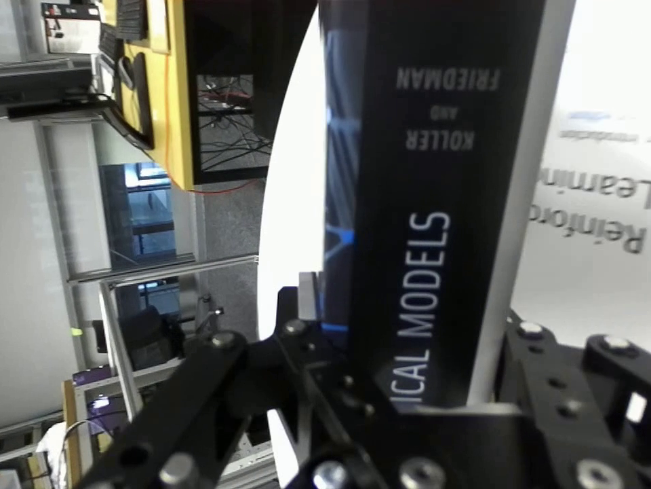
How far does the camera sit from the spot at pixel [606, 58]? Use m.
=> 0.202
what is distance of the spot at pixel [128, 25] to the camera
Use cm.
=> 126.6
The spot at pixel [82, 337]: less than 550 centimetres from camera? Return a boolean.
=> True
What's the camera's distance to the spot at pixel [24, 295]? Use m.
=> 3.386
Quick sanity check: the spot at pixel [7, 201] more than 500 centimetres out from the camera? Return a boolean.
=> False
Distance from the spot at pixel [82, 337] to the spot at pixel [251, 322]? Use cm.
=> 169.3
